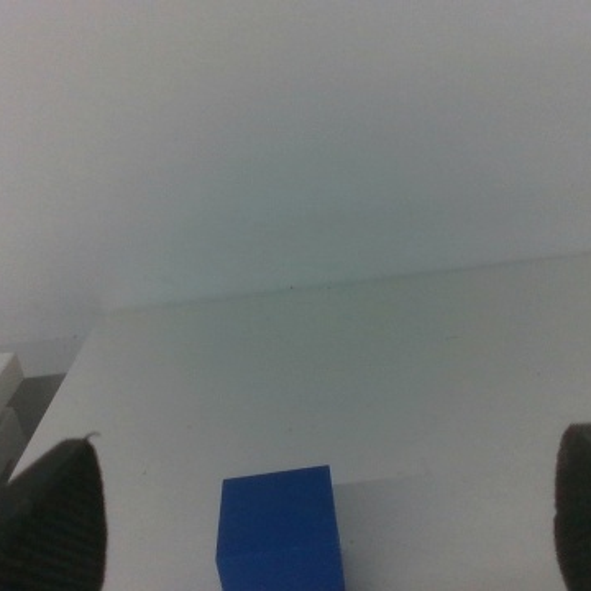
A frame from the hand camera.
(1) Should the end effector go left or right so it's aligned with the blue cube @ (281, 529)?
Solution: Left.
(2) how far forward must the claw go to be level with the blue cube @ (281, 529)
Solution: I'd say 0.153 m.
